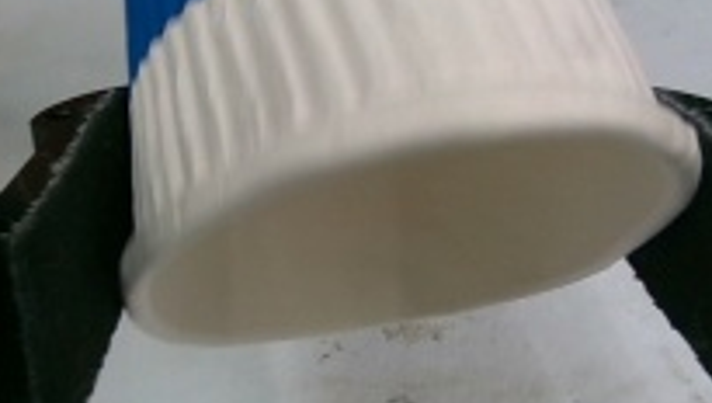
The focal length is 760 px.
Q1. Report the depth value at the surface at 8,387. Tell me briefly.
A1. 78 millimetres.

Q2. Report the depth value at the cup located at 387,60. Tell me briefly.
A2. 73 millimetres.

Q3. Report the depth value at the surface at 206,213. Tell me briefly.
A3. 80 millimetres.

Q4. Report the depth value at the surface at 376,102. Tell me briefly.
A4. 72 millimetres.

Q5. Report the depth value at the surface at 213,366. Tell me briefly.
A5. 257 millimetres.

